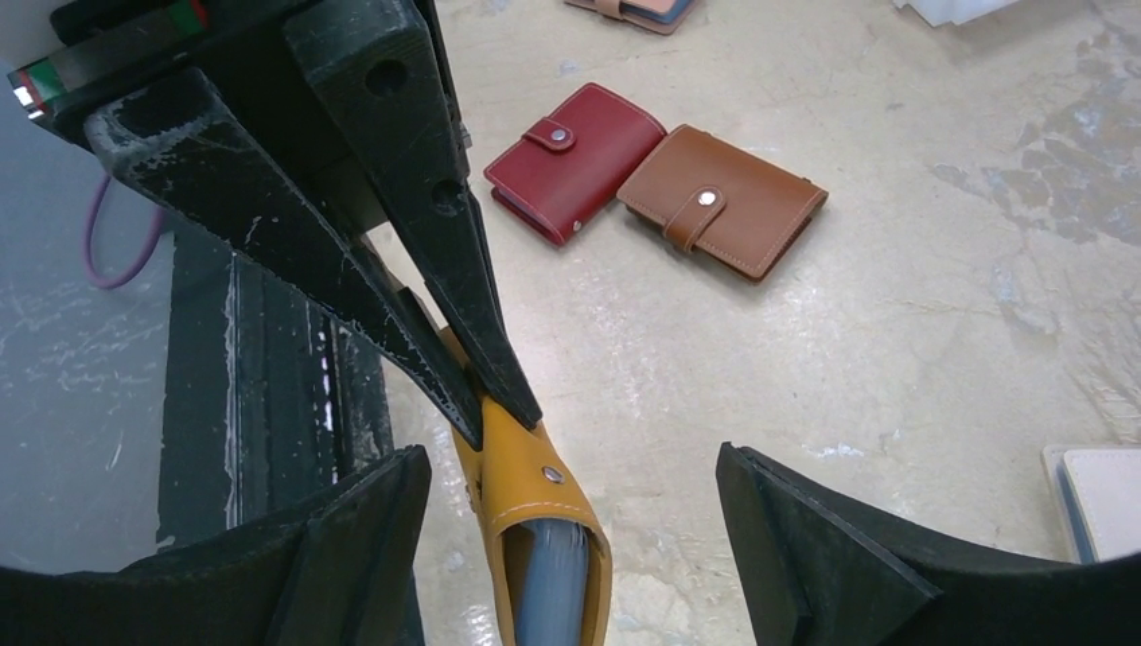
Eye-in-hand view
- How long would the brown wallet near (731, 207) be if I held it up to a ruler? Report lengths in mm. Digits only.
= 105
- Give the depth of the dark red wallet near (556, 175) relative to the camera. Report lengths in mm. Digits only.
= 379
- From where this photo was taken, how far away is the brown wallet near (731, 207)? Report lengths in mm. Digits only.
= 346
